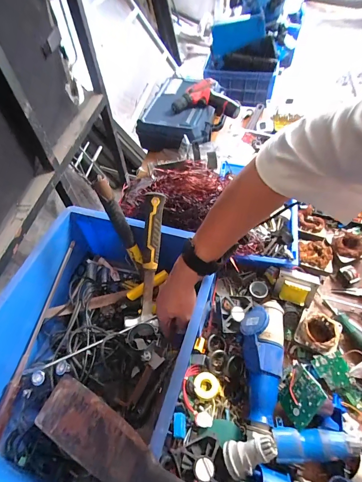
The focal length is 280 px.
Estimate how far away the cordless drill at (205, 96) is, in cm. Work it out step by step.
Edge pixels: (171, 104), (240, 109)
Physical size ≈ 24.8 cm
Apparent size = √((240 - 171)² + (109 - 104)²) = 69 px
Depth = focal length · physical size / apparent size = 280 · 24.8 / 69 = 100.6 cm
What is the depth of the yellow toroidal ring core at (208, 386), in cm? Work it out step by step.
Edge pixels: (206, 371), (206, 401)
Physical size ≈ 5.7 cm
Apparent size = 401 - 371 = 30 px
Depth = focal length · physical size / apparent size = 280 · 5.7 / 30 = 53.2 cm
